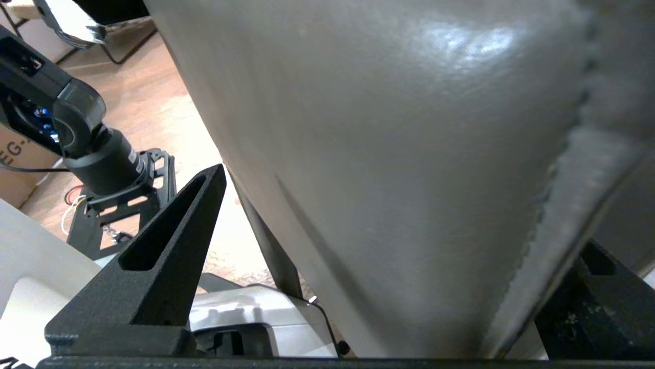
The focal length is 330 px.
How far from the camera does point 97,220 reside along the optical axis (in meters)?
0.517

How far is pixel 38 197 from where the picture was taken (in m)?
1.326

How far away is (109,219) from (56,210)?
101.0 cm

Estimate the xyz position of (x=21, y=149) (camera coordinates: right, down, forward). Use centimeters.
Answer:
(-123.2, -14.1, 130.9)

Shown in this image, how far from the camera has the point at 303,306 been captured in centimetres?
59.6

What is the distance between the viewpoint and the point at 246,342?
1.813 ft

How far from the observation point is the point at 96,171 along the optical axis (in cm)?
49.7

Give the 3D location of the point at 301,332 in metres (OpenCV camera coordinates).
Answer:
(-0.048, 0.251, 0.563)

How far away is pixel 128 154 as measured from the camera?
52.6cm

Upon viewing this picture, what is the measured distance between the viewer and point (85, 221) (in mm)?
516

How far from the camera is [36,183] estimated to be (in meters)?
1.355

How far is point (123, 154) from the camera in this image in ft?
1.698

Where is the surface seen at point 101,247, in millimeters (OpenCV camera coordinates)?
(-338, 92, 486)
